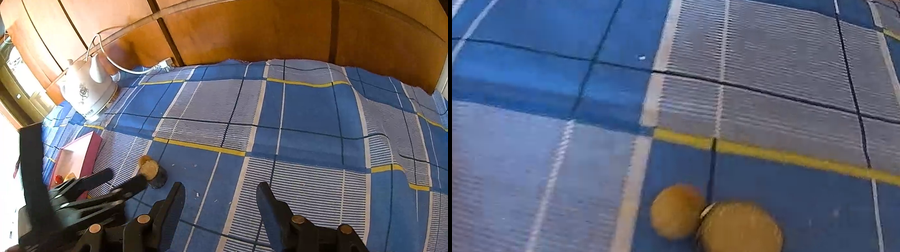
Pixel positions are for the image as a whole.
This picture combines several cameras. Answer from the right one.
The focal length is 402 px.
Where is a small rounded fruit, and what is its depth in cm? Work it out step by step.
Location: (674, 212)
Edge pixels: (665, 238), (686, 184)
Size in pixels = sqrt((686 - 665)^2 + (238 - 184)^2) = 58 px
Physical size ≈ 2.5 cm
Depth = focal length * physical size / size in pixels = 402 * 2.5 / 58 = 17.3 cm
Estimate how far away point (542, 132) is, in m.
0.199
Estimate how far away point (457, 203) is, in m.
0.169
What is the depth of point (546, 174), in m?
0.187
